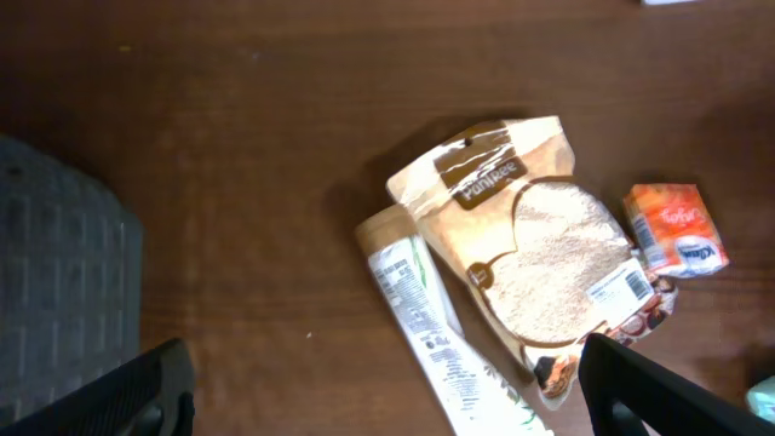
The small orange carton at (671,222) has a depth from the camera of thirty-two centimetres.
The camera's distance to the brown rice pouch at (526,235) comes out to thirty-three centimetres.
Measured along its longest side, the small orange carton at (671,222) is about eight centimetres.
